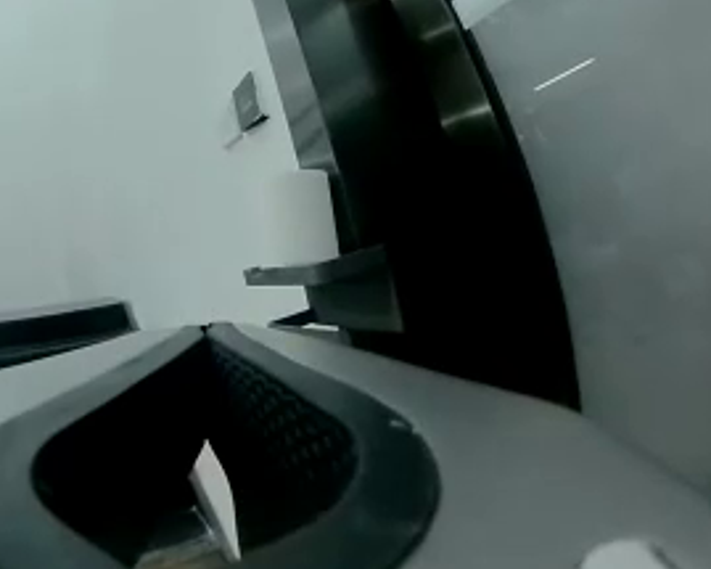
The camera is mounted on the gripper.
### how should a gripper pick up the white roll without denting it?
gently, with a light squeeze

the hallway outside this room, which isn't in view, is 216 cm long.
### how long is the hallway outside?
the hallway outside is 216 cm long.

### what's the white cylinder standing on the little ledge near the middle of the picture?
a roll of paper

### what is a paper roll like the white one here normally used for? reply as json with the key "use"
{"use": "wiping and cleaning"}

### Is the point at (85, 318) farther from the camera than the roll @ (297, 213), or is it the other way around?
The point at (85, 318).

### How far is the point at (228, 268) from me, looking through this camera?
~0.90 m.

### Which is farther away in this picture, the point at (19, 149) or the point at (91, 316)?
The point at (19, 149).

### Hey, which is nearer the camera, the point at (51, 326) or the point at (199, 141)?
The point at (199, 141).

